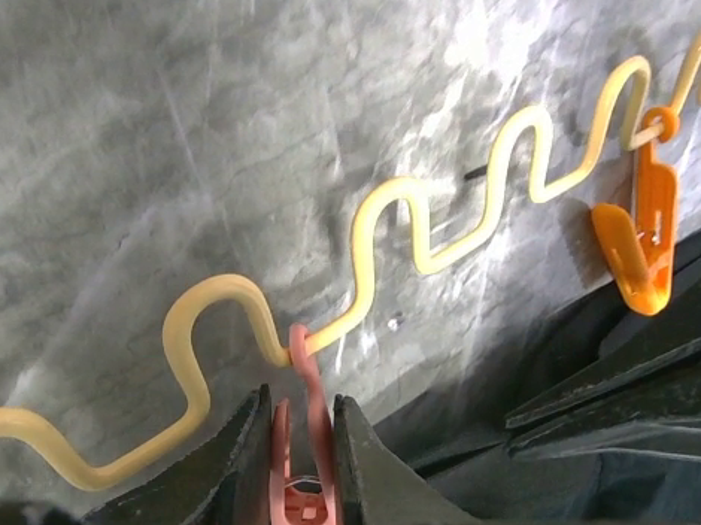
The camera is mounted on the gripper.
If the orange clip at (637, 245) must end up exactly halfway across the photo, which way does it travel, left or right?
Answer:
left
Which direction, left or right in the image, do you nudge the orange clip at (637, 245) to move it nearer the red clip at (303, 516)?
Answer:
left
